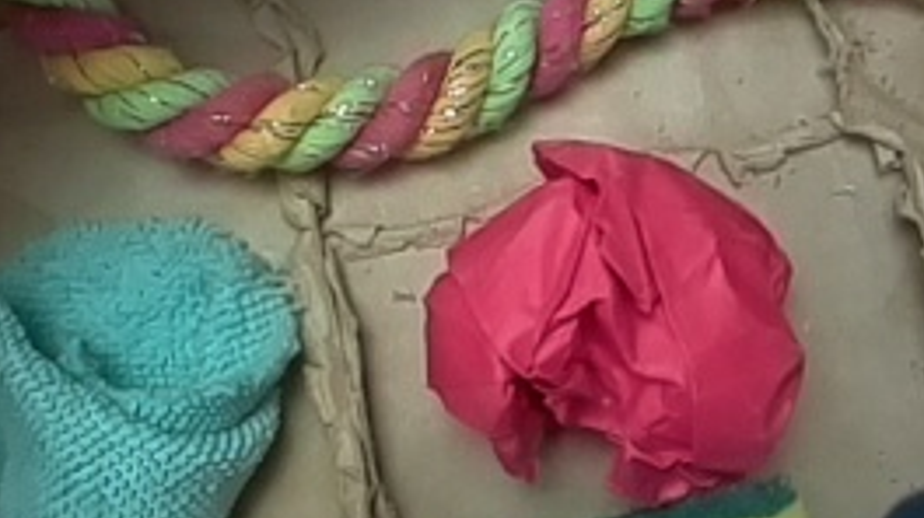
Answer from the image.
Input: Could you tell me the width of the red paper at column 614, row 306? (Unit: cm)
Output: 5.6 centimetres
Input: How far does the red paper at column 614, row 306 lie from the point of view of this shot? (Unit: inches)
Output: 6.6 inches
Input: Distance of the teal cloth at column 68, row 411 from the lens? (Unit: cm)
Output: 19.0 centimetres
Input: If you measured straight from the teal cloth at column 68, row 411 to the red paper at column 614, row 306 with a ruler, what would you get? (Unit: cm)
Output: 9.0 centimetres
